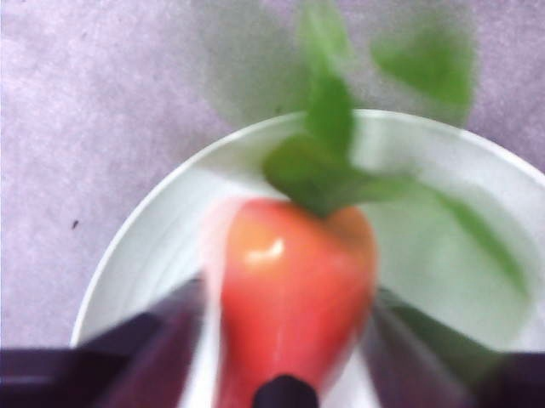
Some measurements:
Can you tell me the distance from the gripper's fingers to the plate at [144, 246]? A rough figure will do. Answer: 85 mm.
What side-to-side motion aligns the claw with the carrot at [289, 280]? A rough figure will do. Answer: Right by 3 mm.
